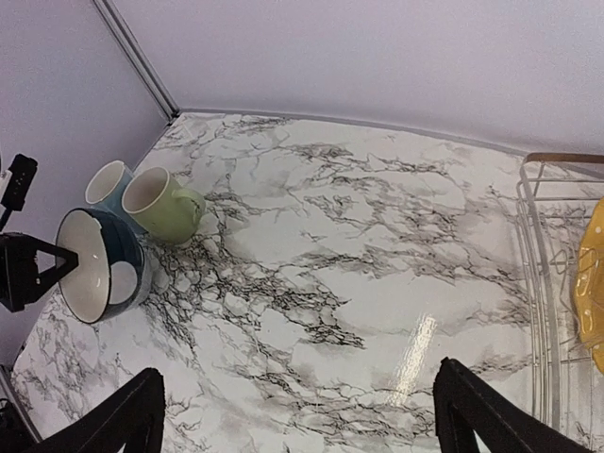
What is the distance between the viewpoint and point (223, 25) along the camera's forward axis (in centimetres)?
47.4

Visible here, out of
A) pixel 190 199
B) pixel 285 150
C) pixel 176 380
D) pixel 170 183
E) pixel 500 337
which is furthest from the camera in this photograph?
pixel 285 150

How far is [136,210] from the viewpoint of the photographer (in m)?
0.38

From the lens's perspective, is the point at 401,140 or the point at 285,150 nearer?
the point at 401,140

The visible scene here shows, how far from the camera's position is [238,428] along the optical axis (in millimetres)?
303

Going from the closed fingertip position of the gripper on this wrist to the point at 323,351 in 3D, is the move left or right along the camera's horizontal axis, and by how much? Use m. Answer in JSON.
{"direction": "right", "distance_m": 0.030}

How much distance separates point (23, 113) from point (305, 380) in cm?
65.1

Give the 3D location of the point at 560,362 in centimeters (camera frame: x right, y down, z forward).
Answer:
(27.7, 14.4, 23.9)

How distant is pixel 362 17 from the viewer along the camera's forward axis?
0.37m

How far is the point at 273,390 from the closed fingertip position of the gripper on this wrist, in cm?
26.0

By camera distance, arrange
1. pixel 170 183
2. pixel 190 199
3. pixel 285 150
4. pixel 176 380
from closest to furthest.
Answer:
pixel 176 380 < pixel 170 183 < pixel 190 199 < pixel 285 150

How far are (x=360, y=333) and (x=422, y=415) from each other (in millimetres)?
111

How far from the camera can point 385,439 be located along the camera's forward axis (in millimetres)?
261

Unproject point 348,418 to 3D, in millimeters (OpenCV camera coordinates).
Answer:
(54, 193, 282)

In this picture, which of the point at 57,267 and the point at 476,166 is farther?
the point at 476,166

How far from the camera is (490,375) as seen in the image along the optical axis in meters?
0.26

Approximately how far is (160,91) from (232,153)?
31.8 cm

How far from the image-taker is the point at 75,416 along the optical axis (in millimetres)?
352

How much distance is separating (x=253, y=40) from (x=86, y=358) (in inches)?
22.68

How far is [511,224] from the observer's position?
0.34m

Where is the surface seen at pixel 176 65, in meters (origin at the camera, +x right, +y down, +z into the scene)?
(-0.253, -0.340, 0.610)

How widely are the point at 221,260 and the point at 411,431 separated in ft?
1.03

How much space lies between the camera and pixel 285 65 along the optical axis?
19.64 inches

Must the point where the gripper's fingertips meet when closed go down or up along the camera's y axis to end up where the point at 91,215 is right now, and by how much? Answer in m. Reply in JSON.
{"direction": "up", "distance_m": 0.060}

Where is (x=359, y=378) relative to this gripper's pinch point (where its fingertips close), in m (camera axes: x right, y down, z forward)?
(0.065, 0.105, 0.209)

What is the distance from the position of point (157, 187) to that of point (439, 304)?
0.40 m

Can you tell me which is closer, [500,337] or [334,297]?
[500,337]
